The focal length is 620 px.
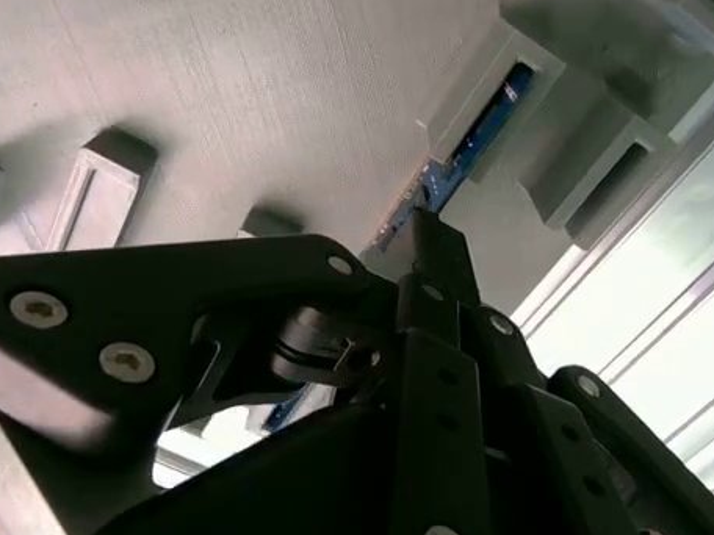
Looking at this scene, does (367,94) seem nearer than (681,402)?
Yes

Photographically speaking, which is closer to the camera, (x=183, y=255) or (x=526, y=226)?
(x=183, y=255)

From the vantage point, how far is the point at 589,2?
156 millimetres

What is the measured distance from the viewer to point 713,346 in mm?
212

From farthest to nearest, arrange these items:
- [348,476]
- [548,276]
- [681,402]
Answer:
[681,402] → [548,276] → [348,476]

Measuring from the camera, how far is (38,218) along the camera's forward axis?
0.195 metres

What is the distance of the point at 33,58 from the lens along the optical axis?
0.171 metres

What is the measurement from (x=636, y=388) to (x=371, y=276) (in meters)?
0.145

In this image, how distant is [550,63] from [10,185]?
157mm

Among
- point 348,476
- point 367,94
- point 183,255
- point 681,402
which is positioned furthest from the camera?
point 681,402

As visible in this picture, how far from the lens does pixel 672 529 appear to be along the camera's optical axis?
96mm

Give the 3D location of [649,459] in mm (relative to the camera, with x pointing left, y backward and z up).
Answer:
(-51, -105, -34)

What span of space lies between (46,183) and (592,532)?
0.177 metres

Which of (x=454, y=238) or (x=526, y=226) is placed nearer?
(x=454, y=238)

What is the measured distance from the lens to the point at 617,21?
15.7cm

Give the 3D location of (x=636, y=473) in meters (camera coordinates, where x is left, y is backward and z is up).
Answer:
(-0.049, -0.105, -0.036)

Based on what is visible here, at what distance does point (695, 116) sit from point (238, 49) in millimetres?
128

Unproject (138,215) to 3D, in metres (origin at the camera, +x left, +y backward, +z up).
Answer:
(0.066, -0.192, 0.016)

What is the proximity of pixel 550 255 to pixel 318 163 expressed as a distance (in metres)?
0.077

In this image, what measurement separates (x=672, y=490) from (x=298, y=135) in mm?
128

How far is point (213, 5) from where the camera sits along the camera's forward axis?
16.1cm

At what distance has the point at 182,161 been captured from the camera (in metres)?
0.183

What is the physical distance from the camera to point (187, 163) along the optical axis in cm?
18.3
